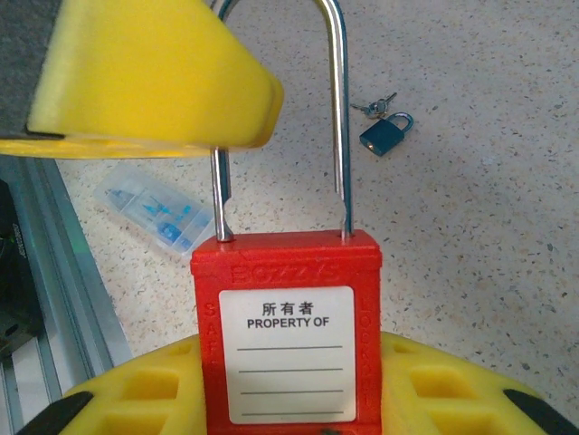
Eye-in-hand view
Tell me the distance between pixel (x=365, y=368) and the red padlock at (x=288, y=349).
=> Around 1.6 cm.
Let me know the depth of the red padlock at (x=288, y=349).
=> About 7.0 cm.
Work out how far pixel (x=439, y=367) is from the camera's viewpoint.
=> Depth: 7.1 cm.
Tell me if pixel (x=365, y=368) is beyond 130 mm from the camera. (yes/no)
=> no
